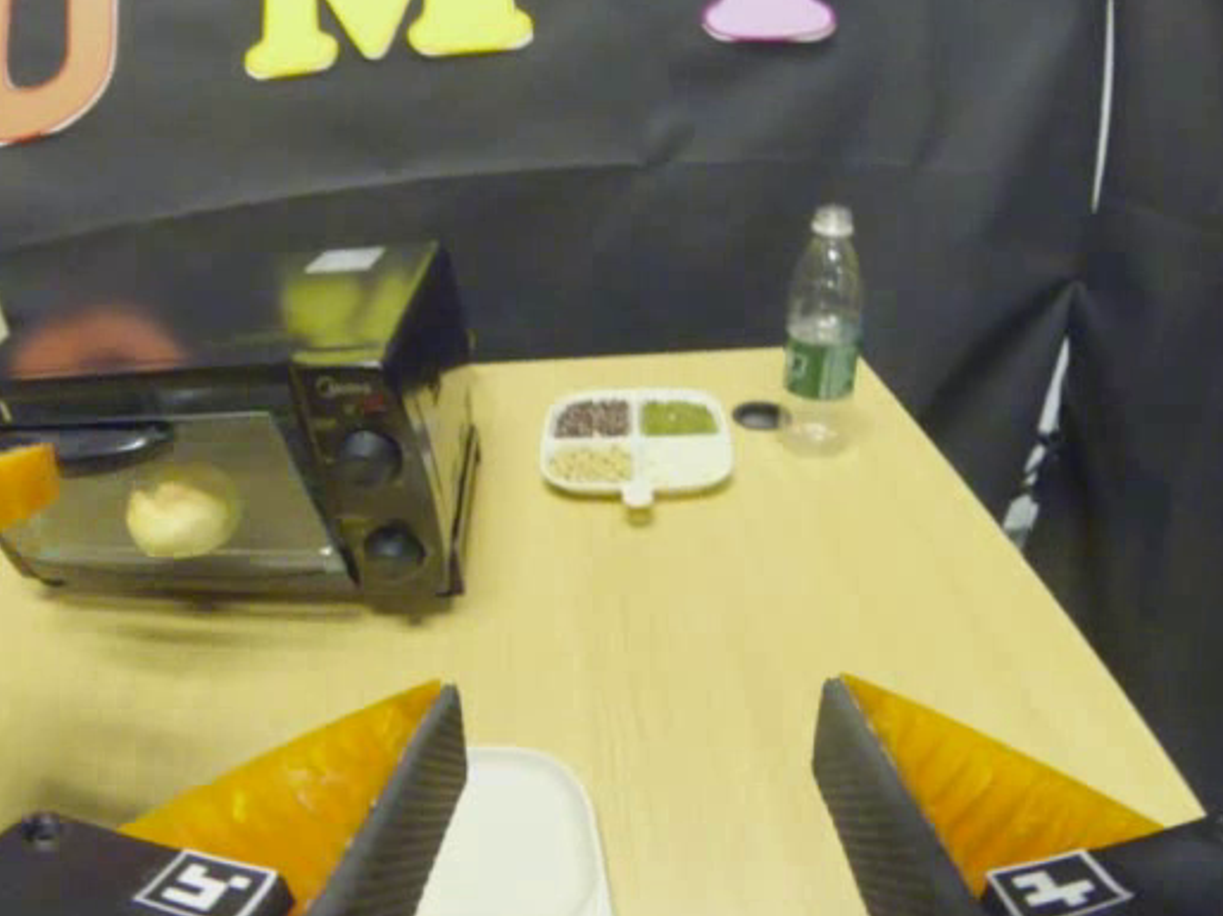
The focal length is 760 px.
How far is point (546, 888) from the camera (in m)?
0.282
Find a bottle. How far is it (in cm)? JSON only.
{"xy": [826, 286], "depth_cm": 57.2}
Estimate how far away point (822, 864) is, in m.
0.291
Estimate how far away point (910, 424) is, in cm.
66.0
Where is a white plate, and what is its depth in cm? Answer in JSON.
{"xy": [679, 460], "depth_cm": 60.0}
